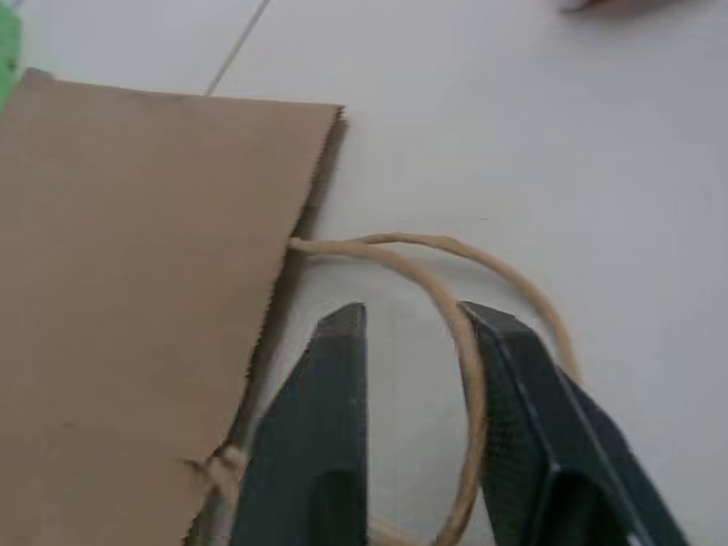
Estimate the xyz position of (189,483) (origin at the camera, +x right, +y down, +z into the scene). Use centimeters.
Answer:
(-4.3, 5.2, 11.8)

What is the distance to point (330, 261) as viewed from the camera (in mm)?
146

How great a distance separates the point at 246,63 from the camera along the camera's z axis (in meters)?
0.22

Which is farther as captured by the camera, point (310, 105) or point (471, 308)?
point (310, 105)

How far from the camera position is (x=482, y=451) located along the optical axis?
7.6 cm

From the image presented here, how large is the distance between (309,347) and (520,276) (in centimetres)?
6.6

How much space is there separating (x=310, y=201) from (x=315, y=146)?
18mm

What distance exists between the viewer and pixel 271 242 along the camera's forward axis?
148 mm

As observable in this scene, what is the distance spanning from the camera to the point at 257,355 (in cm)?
13.8

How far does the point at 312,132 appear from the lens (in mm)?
165

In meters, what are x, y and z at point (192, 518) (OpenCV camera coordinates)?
(-0.041, 0.058, 0.113)

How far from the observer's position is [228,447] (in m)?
0.12

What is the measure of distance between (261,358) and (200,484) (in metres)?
0.04

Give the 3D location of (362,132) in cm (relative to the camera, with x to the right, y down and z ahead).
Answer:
(-0.1, -4.8, 16.8)

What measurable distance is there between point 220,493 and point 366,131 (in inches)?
4.71

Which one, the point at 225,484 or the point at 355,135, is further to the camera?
the point at 355,135

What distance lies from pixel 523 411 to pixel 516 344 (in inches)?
0.47

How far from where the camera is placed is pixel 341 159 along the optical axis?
6.50 inches

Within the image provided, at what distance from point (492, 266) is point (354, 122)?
8.0 centimetres

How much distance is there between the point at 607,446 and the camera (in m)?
0.06
